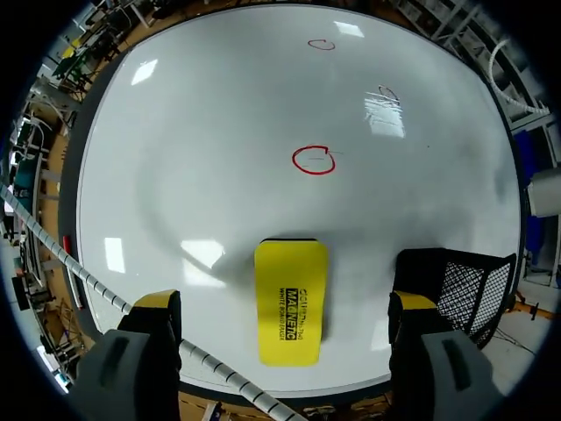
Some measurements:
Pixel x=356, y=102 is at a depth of 15.1 cm.
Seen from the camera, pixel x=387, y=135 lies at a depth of 15.0 cm.
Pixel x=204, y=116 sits 15.1 cm from the camera.
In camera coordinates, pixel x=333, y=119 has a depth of 15.0 cm.
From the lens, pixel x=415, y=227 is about 14.6 cm away.
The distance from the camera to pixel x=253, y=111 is 15.1 cm.
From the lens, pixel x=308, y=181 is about 14.8 cm away.
